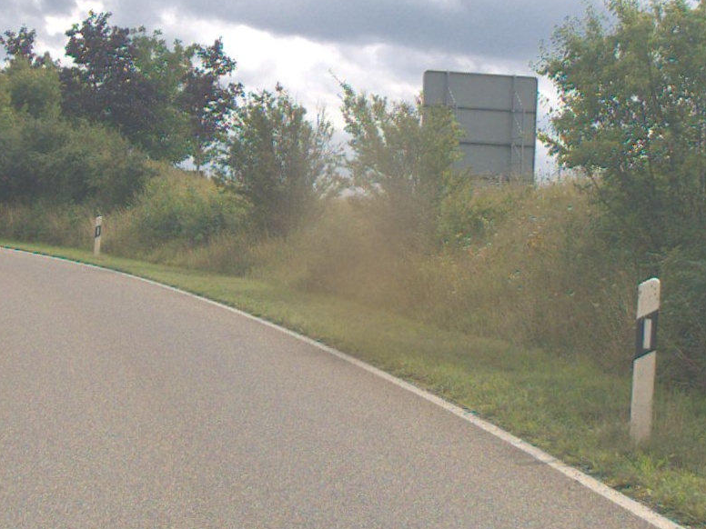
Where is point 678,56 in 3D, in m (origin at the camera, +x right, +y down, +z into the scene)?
(3.56, -2.19, 16.58)

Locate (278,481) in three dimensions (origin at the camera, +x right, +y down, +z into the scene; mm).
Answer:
(-414, 1150, 8224)

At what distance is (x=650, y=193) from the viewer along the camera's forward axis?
1684 cm

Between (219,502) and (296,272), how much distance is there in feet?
66.0

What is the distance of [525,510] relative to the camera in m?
7.62

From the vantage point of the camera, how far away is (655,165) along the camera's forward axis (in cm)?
1669

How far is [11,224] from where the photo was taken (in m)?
49.1

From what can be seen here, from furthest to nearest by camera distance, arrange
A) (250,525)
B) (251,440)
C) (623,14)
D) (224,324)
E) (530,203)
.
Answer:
1. (530,203)
2. (224,324)
3. (623,14)
4. (251,440)
5. (250,525)

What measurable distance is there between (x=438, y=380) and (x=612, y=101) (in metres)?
5.72

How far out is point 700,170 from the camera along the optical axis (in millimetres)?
15865

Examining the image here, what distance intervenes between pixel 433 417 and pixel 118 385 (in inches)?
117

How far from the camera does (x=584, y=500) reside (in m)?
7.88

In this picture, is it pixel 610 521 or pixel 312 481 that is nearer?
pixel 610 521

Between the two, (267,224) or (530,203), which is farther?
(267,224)

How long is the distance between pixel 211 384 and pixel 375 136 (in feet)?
45.2

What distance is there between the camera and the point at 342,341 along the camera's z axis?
15798 millimetres

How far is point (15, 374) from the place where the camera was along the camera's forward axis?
12869mm

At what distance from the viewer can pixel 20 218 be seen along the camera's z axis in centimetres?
4864

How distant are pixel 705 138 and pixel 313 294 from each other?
9.11 metres

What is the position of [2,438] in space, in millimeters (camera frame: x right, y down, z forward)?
(-2310, 1097, 9563)

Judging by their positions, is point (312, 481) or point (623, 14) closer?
point (312, 481)

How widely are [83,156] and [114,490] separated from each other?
135ft

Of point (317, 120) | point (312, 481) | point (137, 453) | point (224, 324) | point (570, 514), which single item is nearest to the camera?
point (570, 514)
